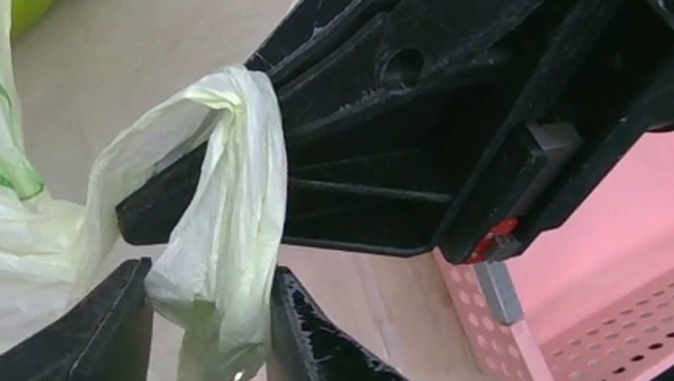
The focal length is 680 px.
Check whether the point at column 178, row 65 lies at a greater depth than the point at column 643, row 321. Reply YES or NO.

NO

Let me know the depth of the point at column 122, row 310. I need it in cm. Round it.

Looks like 11 cm.

Distance from the point at column 414, row 244 to the point at column 122, row 310, in cm? Round it.

8 cm

depth of the point at column 411, row 317
I need it in cm. Round it.

44 cm or so.

Need depth of the point at column 107, row 332 from the camera. I need it in cm. Round it.

It's 10 cm away.

